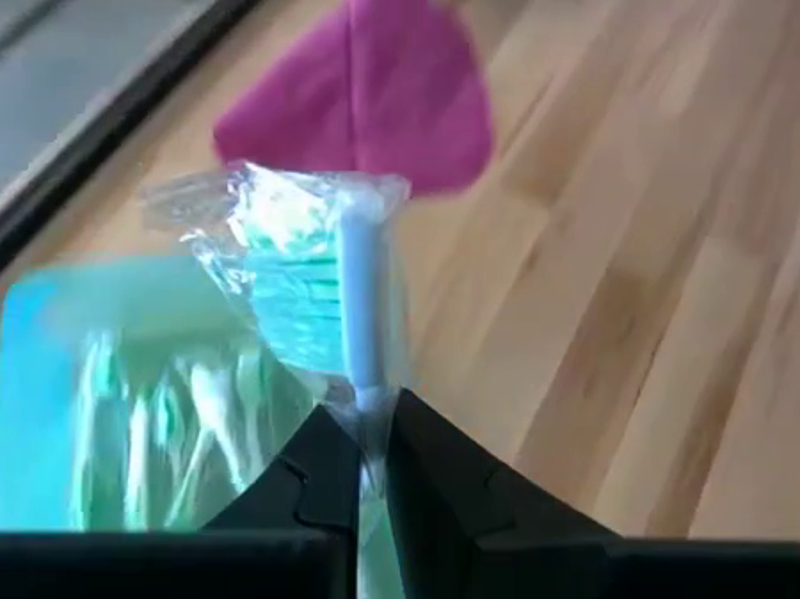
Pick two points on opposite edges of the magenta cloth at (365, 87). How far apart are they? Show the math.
True span ≈ 15.4 cm
Opposite edges: (270, 69), (487, 110)
Span in pixels = √((487 - 270)² + (110 - 69)²) = 221 px
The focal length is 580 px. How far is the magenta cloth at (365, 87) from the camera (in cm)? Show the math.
Distance = focal length × true span / span in pixels = 580 × 15.4 / 221 = 40.4 cm
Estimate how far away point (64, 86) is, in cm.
166.7
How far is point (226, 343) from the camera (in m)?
0.330
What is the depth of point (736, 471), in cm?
29.4
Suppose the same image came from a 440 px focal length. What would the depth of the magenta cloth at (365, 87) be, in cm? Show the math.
Distance = focal length × true span / span in pixels = 440 × 15.4 / 221 = 30.7 cm
